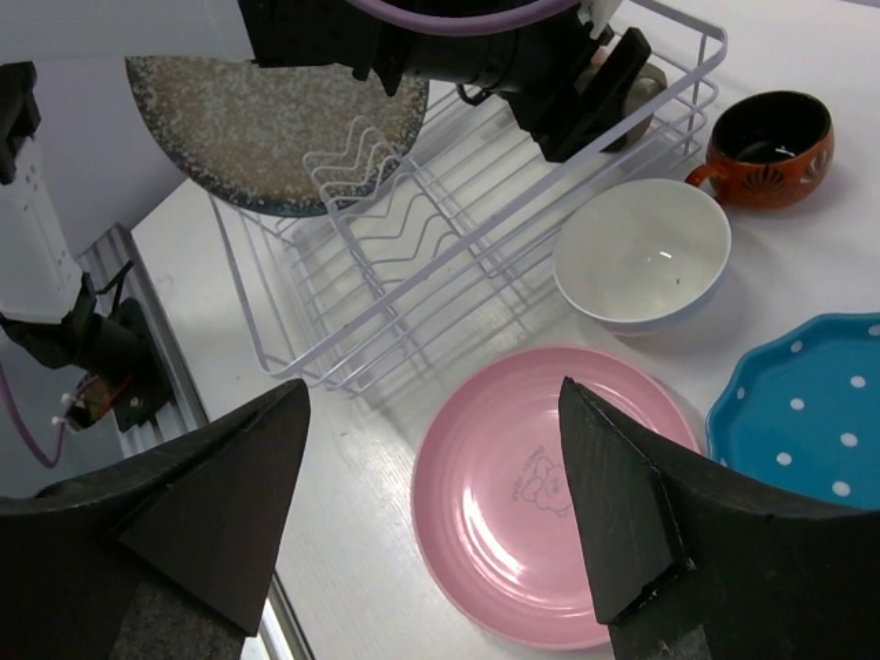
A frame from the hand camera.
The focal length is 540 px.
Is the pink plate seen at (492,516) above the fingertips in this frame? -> No.
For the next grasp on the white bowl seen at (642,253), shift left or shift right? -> The white bowl seen at (642,253)? right.
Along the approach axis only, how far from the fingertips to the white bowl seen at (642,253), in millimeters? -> Something like 229 millimeters.
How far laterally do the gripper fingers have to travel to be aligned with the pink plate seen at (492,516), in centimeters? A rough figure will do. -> 3 centimeters right or so.
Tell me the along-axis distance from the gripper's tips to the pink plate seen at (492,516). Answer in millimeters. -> Still 62 millimeters.
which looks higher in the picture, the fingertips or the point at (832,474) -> The fingertips are higher in the picture.
